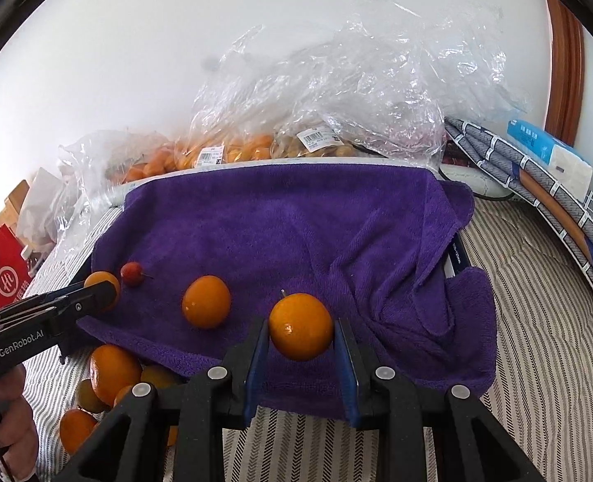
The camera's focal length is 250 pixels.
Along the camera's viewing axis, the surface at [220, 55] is 13 inches out.
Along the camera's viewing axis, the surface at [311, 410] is 4 inches out.
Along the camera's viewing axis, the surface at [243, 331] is 6 inches out.
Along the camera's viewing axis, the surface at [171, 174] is 12 inches out.
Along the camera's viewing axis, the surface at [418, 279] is 6 inches out.
